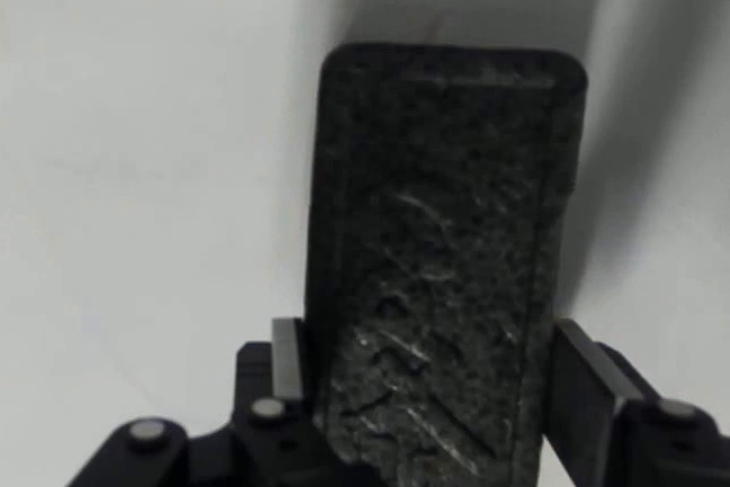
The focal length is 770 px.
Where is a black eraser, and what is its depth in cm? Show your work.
Position in the image: (444, 202)
Endpoints: (307, 271), (552, 300)
Apparent size = sqrt((552 - 307)**2 + (300 - 271)**2) = 247 px
Physical size ~ 4.9 cm
Distance from the camera = focal length * physical size / apparent size = 770 * 4.9 / 247 = 15.3 cm
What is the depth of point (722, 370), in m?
0.189
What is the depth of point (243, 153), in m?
0.201
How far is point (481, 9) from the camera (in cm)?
18.0
